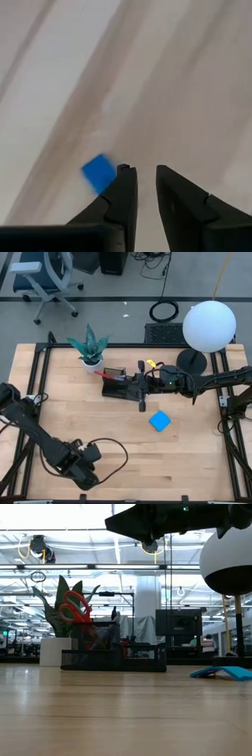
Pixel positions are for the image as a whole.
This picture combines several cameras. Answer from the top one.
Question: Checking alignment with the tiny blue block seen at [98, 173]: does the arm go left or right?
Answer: The tiny blue block seen at [98, 173] is positioned to the gripper's left.

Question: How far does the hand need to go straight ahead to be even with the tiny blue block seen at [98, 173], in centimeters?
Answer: The along-axis distance from the fingertips to the tiny blue block seen at [98, 173] works out to 5.9 cm.

